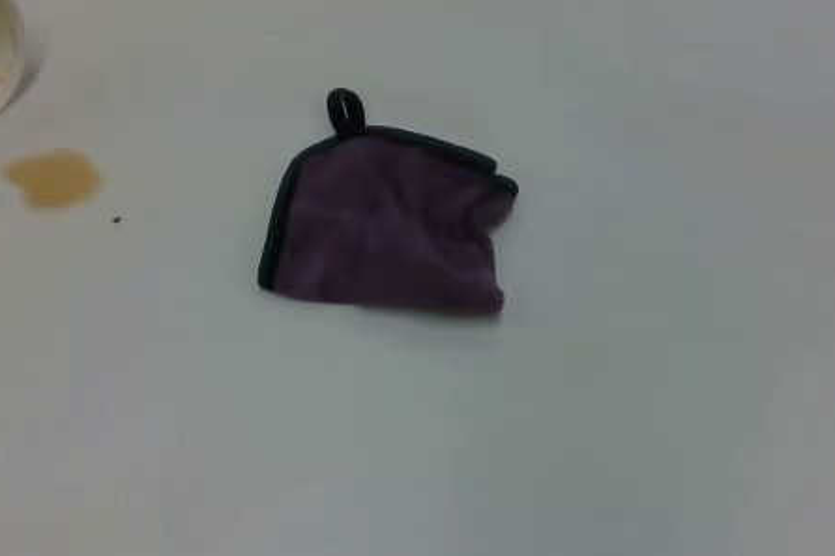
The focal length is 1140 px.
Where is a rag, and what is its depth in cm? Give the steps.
Pixel: (388, 238)
Endpoints: (280, 189), (507, 219)
Size in the image = √((507 - 280)² + (219 - 189)²) = 229 px
Physical size ≈ 11.8 cm
Depth = focal length · physical size / size in the image = 1140 · 11.8 / 229 = 58.7 cm
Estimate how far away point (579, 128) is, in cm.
63.0
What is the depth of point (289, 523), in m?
0.50
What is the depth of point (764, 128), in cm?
63.7
